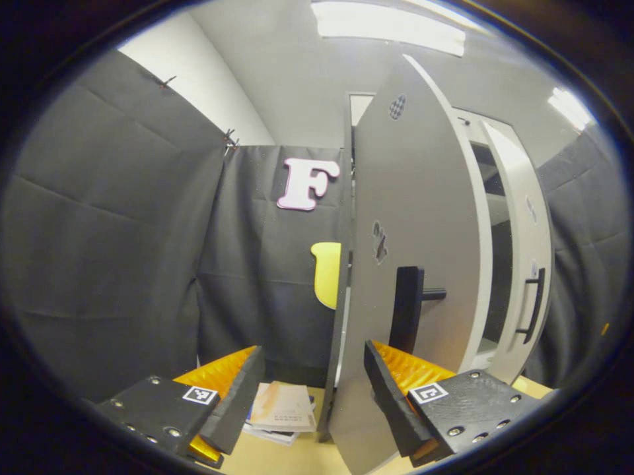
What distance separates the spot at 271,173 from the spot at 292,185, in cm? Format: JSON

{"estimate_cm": 15.0}

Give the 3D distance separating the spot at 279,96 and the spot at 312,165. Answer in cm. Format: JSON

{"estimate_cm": 185.4}

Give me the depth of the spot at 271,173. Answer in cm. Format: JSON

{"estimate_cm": 108.2}

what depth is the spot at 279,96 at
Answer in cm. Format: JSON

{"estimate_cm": 204.2}

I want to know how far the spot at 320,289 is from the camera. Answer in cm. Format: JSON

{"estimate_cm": 82.3}

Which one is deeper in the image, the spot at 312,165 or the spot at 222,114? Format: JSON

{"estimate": "spot at 222,114"}

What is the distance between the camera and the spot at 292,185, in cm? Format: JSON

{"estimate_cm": 105.6}

